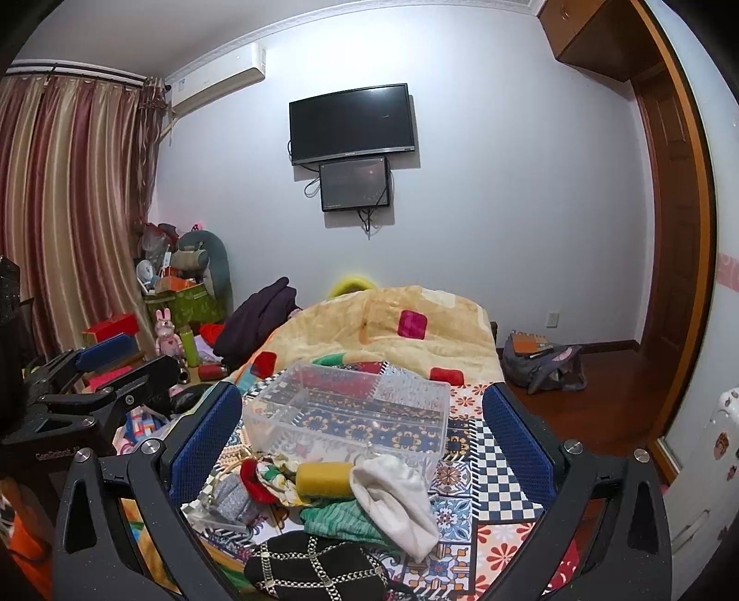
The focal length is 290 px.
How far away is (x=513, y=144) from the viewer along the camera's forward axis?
1286mm

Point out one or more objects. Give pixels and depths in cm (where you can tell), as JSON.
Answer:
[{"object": "grey backpack", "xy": [541, 365], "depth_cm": 122.2}, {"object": "green box", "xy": [185, 308], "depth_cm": 152.6}, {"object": "air conditioner", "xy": [217, 86], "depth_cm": 139.1}, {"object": "striped curtains", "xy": [69, 208]}]

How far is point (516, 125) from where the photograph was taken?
124.2 cm

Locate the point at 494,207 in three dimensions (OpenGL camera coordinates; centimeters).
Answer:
(75.6, 56.4, -143.3)

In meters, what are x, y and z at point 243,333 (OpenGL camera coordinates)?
(-0.426, -0.097, -0.971)

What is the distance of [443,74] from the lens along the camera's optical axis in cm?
122.8

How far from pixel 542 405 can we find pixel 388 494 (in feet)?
4.328

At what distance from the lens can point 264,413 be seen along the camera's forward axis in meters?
0.377

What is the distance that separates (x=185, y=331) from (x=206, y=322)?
0.658m

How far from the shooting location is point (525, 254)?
1.472m

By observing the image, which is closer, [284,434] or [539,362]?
[284,434]

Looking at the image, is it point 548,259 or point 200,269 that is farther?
point 200,269

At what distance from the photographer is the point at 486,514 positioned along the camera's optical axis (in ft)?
0.795

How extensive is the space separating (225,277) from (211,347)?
78.2 cm

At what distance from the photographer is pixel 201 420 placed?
0.080 m

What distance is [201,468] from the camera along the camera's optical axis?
0.232 feet

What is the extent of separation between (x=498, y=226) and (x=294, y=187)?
48.81 inches

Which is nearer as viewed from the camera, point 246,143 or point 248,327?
point 248,327
